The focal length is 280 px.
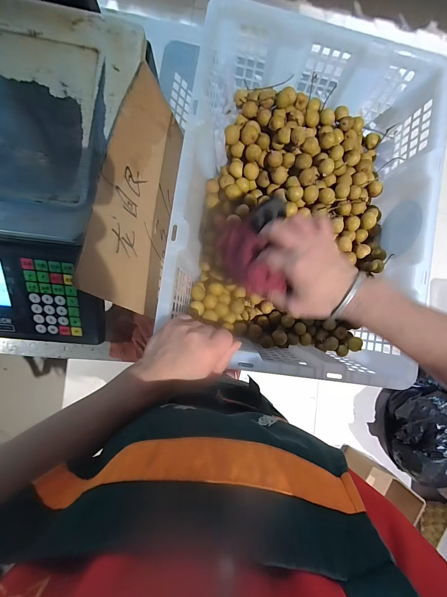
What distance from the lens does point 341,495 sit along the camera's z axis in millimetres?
179

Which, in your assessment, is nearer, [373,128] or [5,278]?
[5,278]

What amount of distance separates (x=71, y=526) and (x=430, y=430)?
135.2cm

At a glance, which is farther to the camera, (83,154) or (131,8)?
(131,8)

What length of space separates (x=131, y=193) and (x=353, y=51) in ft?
1.150

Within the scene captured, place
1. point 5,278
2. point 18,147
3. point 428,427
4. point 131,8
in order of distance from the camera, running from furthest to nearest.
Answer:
point 131,8
point 428,427
point 5,278
point 18,147

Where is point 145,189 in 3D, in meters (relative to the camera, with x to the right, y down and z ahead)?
(-0.104, -0.146, 0.392)

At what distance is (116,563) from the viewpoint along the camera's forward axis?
0.145 meters

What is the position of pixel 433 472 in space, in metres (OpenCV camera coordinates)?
(0.880, 0.729, 1.056)

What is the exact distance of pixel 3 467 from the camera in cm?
24.6

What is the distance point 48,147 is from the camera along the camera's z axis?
355 millimetres

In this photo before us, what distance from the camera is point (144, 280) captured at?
388mm

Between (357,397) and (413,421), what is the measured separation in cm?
26.5

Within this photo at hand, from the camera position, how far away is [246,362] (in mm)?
339

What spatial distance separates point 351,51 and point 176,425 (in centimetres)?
51.7

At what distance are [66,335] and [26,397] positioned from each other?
1020 millimetres

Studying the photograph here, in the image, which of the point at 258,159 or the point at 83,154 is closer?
the point at 83,154

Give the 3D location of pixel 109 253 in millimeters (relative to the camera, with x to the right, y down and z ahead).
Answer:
(-128, -50, 330)

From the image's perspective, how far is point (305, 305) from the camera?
1.005ft

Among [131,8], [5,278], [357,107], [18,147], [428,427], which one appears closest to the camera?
[18,147]

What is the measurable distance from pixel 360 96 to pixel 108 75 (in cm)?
36.6

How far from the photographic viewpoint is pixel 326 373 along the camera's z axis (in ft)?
1.132

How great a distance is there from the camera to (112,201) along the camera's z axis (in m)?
0.339
